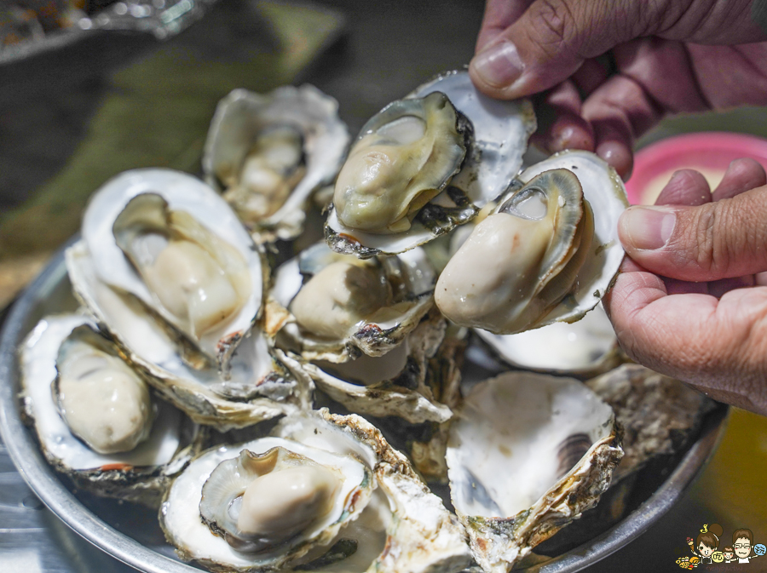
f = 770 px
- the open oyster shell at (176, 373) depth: 270 mm
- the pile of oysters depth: 232 mm
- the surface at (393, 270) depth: 255 mm
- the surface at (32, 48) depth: 366 mm
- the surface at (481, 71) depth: 253 mm
